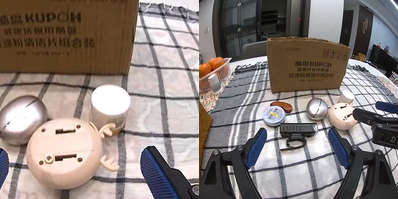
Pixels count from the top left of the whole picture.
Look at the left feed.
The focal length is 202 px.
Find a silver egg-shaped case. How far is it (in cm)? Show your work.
Position in the image: (19, 118)
Edge pixels: (2, 139), (39, 98)
Size in pixels = sqrt((39 - 2)**2 + (139 - 98)**2) = 55 px
Actual size ~ 6.0 cm
Distance = focal length * actual size / size in pixels = 202 * 6.0 / 55 = 22.0 cm
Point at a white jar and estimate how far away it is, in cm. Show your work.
Position in the image: (110, 107)
Edge pixels: (90, 102), (127, 113)
Size in pixels = sqrt((127 - 90)**2 + (113 - 102)**2) = 39 px
Actual size ~ 3.7 cm
Distance = focal length * actual size / size in pixels = 202 * 3.7 / 39 = 19.2 cm
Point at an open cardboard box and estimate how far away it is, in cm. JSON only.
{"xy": [47, 15], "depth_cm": 21.0}
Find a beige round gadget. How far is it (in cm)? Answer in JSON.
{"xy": [64, 156], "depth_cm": 16.6}
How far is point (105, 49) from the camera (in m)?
0.24
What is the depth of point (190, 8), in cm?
43.7
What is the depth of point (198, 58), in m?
0.29
